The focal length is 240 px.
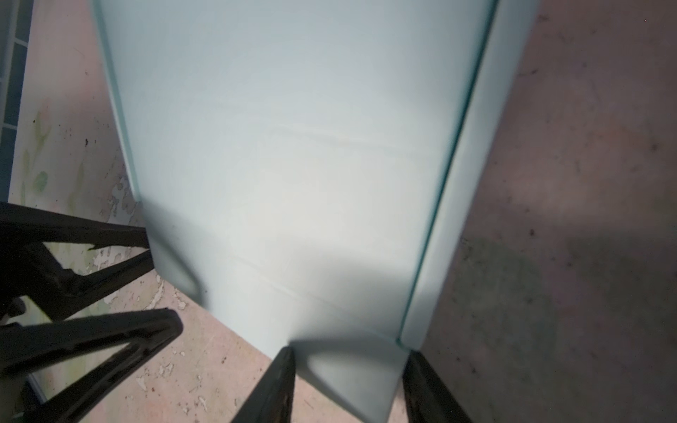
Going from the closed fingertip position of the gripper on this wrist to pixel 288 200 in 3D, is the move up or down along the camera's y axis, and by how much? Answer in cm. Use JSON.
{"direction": "up", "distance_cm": 5.7}

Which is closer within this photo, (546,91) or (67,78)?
(546,91)

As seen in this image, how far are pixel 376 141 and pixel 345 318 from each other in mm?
53

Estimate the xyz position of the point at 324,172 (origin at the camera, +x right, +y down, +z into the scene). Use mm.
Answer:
(-5, -13, 67)

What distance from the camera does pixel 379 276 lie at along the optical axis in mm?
69

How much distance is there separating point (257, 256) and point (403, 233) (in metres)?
0.055

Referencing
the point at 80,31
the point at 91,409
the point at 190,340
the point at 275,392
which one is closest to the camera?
the point at 275,392

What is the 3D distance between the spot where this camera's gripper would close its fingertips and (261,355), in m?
0.072

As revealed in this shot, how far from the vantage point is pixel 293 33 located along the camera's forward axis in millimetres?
60

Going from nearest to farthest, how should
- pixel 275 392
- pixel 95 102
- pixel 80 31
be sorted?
pixel 275 392 < pixel 95 102 < pixel 80 31

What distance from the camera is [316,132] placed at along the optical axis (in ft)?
0.212

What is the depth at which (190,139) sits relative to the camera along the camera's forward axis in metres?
0.090

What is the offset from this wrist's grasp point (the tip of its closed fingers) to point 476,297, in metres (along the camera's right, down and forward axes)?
(0.053, -0.022, 0.001)

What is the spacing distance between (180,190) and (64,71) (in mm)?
349

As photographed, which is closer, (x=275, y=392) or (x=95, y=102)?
(x=275, y=392)

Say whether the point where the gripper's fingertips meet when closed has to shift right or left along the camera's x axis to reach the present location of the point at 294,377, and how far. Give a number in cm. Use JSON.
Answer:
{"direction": "left", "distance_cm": 1.8}

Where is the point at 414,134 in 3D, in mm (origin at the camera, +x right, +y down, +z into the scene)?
(16, -19, 55)

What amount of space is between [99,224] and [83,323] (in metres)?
0.065

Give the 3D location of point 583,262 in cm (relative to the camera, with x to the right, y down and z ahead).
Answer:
(8.2, 1.3, 8.2)

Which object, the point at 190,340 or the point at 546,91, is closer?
the point at 546,91

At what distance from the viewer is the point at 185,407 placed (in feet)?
0.557

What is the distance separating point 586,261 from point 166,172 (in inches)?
6.46

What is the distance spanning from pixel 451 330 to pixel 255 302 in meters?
0.081

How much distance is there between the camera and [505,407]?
0.090 metres

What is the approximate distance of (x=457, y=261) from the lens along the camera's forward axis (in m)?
0.098

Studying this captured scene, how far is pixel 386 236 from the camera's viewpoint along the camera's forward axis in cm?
6.4

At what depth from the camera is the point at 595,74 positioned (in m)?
0.082
